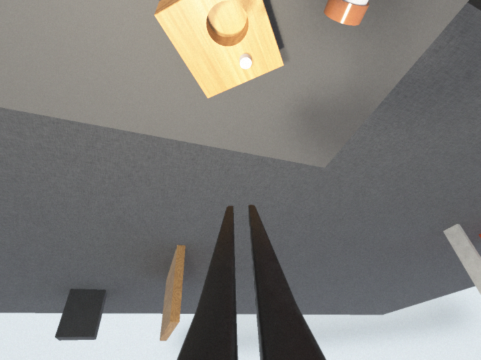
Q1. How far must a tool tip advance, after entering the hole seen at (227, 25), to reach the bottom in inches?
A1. 0.7 inches

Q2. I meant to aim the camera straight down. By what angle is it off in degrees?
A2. 52 deg

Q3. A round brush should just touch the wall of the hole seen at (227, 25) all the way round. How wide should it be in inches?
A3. 1.3 inches

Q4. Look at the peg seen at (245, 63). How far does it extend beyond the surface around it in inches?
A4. 0.3 inches

